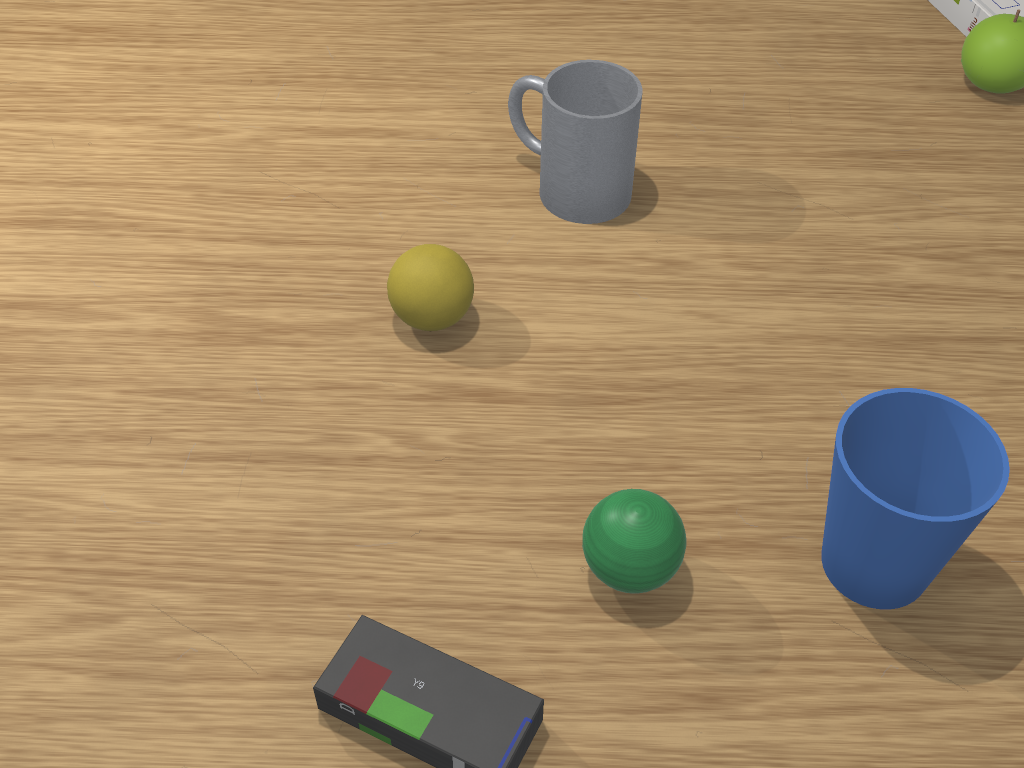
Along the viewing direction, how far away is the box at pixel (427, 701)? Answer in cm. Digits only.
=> 60.7
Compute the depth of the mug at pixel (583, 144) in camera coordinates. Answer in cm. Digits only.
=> 82.8
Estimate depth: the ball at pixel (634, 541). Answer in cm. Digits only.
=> 63.9
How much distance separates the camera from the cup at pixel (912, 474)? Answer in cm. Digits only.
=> 67.6
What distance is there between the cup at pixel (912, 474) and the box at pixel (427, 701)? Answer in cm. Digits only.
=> 29.4
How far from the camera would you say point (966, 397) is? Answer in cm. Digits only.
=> 77.5
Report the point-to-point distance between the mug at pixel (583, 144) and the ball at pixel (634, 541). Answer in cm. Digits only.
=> 31.1
